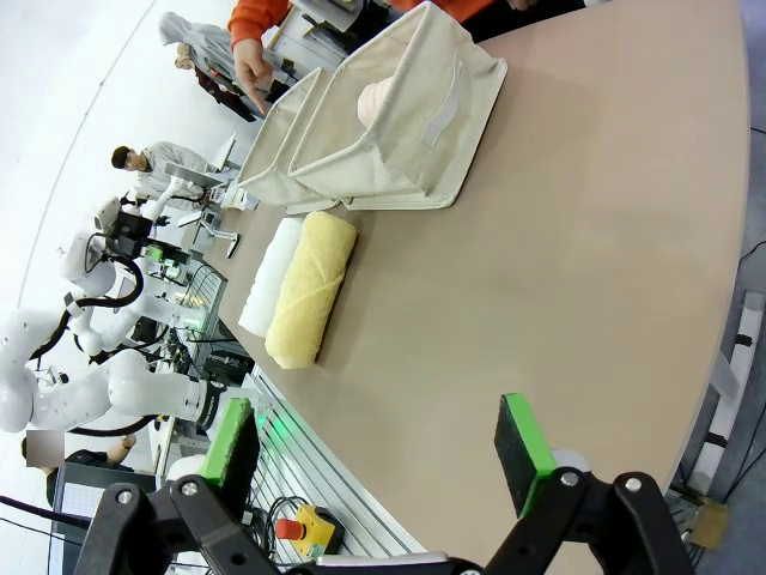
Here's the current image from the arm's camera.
the yellow towel broader than 40mm
Return a boolean.
=> true
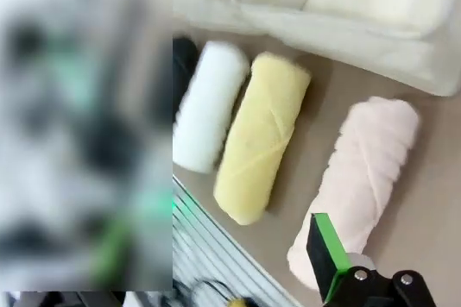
the yellow roll broader than 40mm
Return a boolean.
=> true
